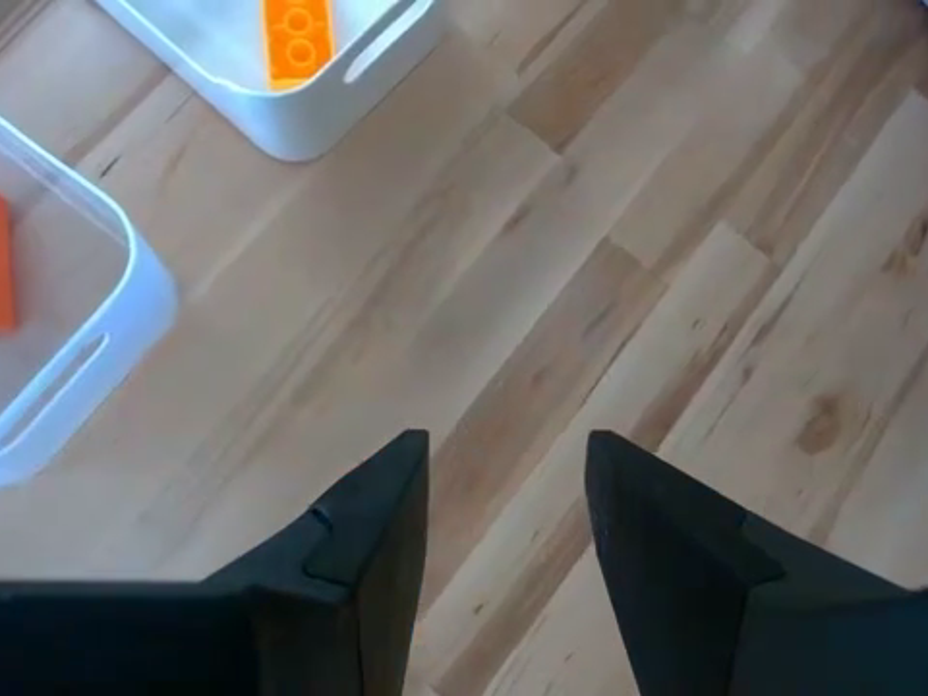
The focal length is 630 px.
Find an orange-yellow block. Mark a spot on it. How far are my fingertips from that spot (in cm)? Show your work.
Where the fingertips would meet: at (518, 463), depth: about 11.0 cm
Orange-yellow block: at (296, 39), depth: about 29.2 cm
Forward = object depth - fingertip depth = 29.2 - 11.0 = 18.2 cm
Right of the fingertips: about -8.7 cm
Down from the fingertips: about -16.7 cm
Straight-line distance = sqrt(forward^2 + right^2 + down^2) = sqrt(18.2^2 + (-8.7)^2 + (-16.7)^2) = 26.2 cm
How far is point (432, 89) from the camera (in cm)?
32.3
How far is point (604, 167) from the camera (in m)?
0.328
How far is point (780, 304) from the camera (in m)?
0.330
